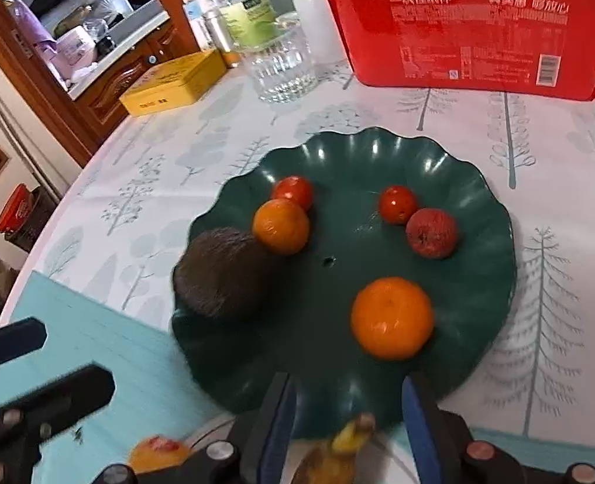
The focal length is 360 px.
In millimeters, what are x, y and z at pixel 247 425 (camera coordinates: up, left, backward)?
(-51, 16, -91)

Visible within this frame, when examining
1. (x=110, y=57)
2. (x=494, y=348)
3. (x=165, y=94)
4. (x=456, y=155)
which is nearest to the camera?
(x=494, y=348)

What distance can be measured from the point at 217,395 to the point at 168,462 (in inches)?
2.05

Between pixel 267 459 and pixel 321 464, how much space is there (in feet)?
0.297

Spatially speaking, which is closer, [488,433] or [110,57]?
[488,433]

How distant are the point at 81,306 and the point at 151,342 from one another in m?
0.134

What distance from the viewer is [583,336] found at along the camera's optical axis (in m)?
0.161

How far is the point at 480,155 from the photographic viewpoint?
27.0 centimetres

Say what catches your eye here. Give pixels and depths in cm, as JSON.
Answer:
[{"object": "avocado", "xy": [222, 273], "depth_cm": 20.9}]

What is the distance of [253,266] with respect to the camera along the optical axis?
220mm

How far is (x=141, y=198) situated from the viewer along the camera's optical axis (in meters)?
0.401

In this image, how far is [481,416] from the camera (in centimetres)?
16.1

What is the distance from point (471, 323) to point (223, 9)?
20.38 inches

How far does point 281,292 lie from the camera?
0.247 m

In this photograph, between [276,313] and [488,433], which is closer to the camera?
[488,433]

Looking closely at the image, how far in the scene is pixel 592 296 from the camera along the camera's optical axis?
0.565ft

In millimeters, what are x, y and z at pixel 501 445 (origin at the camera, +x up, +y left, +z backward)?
(-109, -109, -148)

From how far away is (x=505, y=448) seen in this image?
0.146 m
